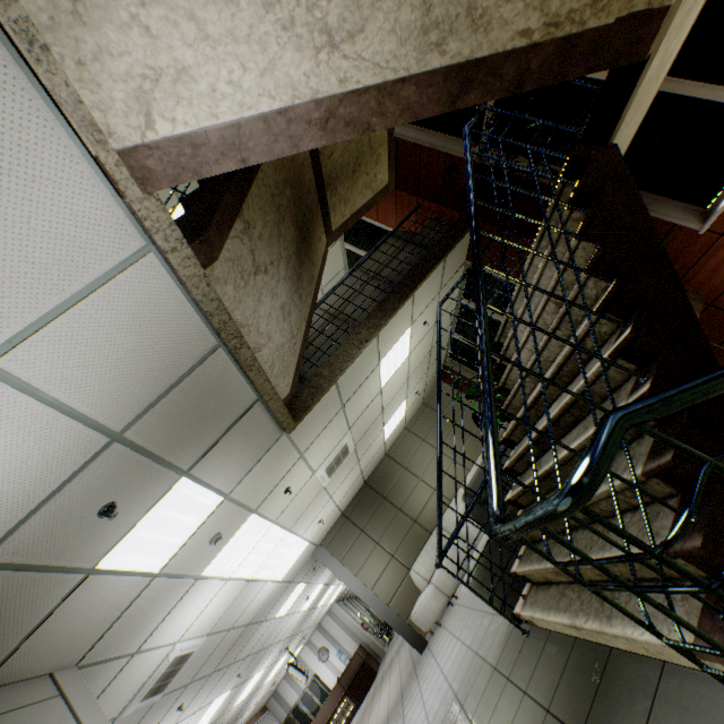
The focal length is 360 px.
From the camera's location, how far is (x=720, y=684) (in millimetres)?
1425

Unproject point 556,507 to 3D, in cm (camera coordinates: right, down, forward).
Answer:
(50, 38, 94)

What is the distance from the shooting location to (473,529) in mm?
8492

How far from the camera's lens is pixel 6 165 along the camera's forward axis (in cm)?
148

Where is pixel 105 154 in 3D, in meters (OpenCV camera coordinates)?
(-1.17, -0.95, 1.65)

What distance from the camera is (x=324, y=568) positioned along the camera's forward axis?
11.7 m

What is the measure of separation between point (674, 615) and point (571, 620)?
1.71 meters

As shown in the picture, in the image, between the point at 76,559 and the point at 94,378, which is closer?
the point at 94,378

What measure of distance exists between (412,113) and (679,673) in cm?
303

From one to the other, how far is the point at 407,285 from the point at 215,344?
3522 millimetres

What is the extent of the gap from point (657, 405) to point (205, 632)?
24.3ft

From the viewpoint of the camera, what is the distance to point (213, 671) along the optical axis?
7.43m

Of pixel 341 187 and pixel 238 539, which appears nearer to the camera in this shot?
pixel 238 539

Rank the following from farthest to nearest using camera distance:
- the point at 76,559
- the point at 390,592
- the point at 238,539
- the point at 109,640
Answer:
the point at 390,592
the point at 238,539
the point at 109,640
the point at 76,559

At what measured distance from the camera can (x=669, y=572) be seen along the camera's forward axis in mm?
1713

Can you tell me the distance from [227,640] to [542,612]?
6.89m

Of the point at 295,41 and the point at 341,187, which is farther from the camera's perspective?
the point at 341,187

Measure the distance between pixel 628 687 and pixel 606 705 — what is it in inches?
7.2

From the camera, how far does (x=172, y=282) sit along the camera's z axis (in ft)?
7.67

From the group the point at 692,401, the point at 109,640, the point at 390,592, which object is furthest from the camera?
the point at 390,592

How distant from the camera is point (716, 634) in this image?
133 cm

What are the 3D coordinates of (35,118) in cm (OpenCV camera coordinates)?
(-133, -100, 148)

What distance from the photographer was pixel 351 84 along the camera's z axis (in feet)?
5.88
